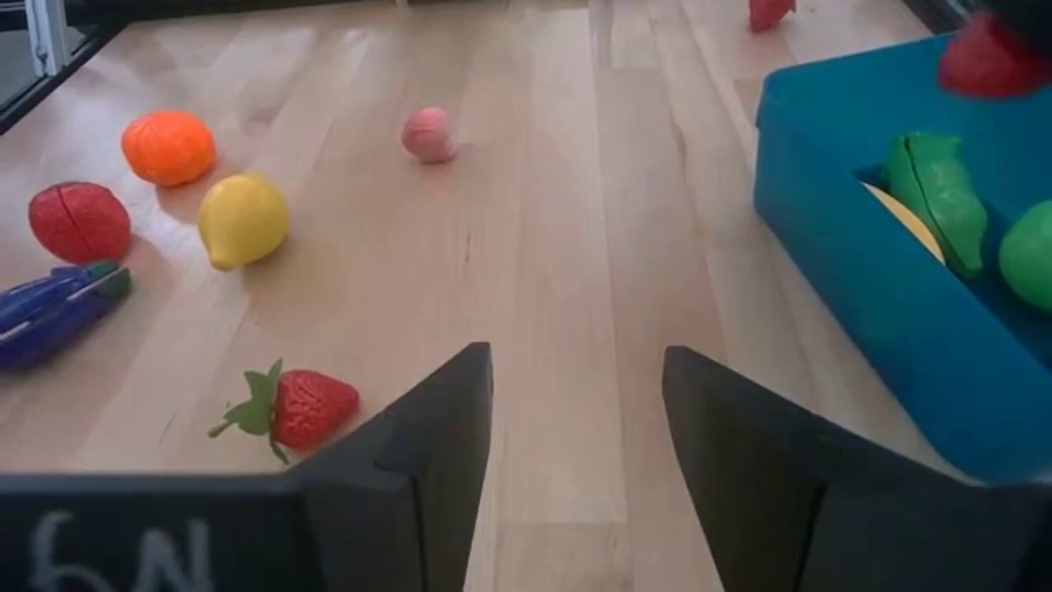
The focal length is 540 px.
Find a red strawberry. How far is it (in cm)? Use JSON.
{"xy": [992, 66], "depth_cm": 17.7}
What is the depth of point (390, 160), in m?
0.350
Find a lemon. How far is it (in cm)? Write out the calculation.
Position in the image: (242, 216)
Opposite edges: (202, 234), (284, 202)
Size in pixels = √((284 - 202)² + (234 - 202)²) = 88 px
Actual size ≈ 4.4 cm
Distance = focal length · actual size / size in pixels = 540 · 4.4 / 88 = 27.0 cm
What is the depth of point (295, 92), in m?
0.421
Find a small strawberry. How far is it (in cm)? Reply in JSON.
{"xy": [301, 403], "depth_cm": 21.2}
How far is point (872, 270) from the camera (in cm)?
20.6
